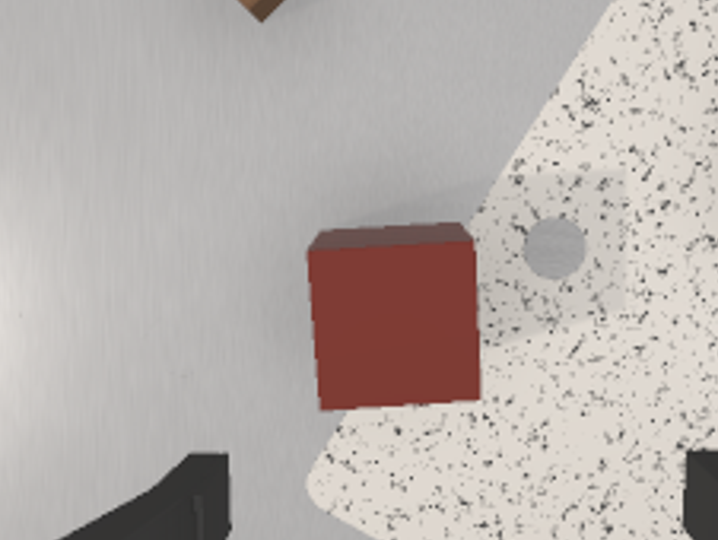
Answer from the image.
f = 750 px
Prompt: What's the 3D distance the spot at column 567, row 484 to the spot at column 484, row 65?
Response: roughly 16.3 cm

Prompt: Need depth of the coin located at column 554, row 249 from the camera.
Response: I'd say 27.1 cm.

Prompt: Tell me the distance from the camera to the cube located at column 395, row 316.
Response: Maybe 22.8 cm.

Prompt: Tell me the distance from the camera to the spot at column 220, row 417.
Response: Approximately 28.9 cm.

